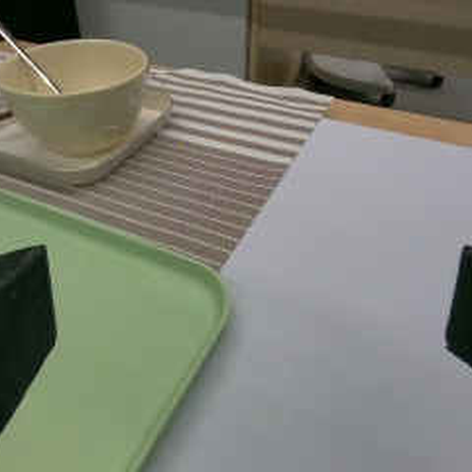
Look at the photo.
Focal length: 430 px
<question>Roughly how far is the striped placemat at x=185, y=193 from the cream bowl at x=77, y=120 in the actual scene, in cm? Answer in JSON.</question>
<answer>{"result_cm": 9.7}</answer>
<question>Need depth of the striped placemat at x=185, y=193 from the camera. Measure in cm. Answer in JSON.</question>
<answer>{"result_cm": 32.5}</answer>
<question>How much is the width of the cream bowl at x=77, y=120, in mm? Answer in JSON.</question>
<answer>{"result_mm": 103}</answer>
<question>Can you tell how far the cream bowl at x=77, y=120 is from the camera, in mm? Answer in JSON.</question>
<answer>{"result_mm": 318}</answer>
